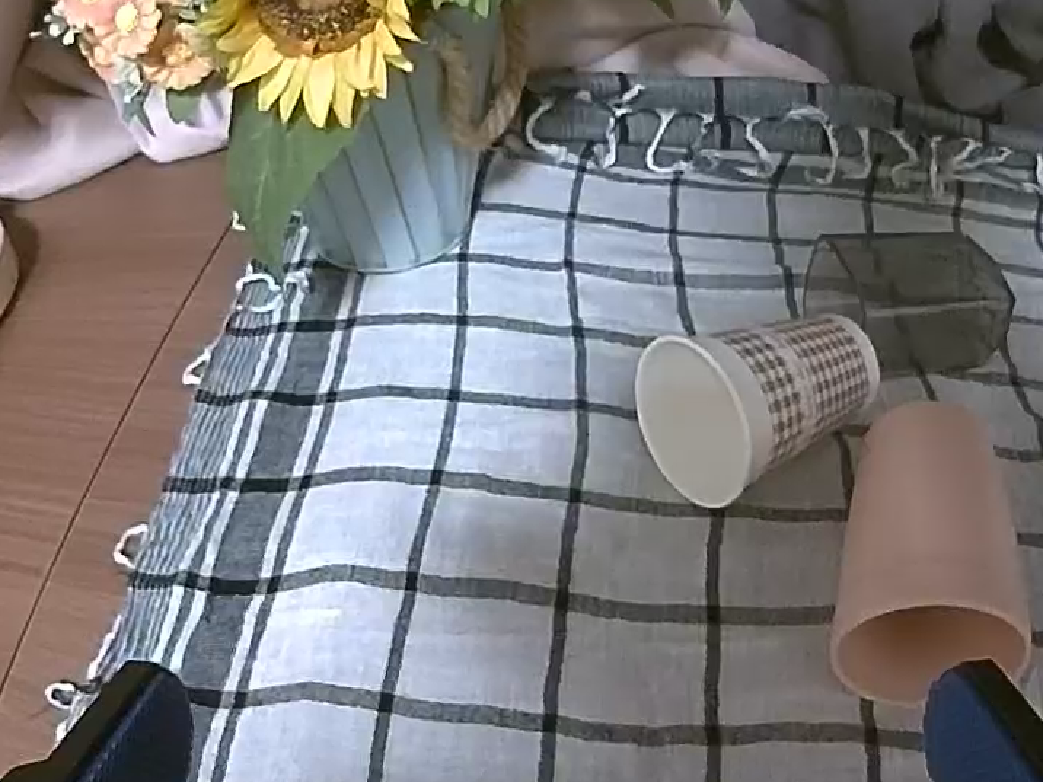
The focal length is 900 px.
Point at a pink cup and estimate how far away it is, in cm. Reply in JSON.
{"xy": [930, 551], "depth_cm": 28.6}
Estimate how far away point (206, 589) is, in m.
0.352
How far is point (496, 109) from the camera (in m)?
0.454
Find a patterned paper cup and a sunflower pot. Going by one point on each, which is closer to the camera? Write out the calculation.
Patterned paper cup: at (759, 395), depth: about 34.6 cm
Sunflower pot: at (395, 169), depth: about 44.0 cm
Compare the depths: 34.6 < 44.0
Answer: patterned paper cup
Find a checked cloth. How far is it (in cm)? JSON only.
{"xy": [512, 737], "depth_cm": 31.3}
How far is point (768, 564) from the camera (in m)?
0.363
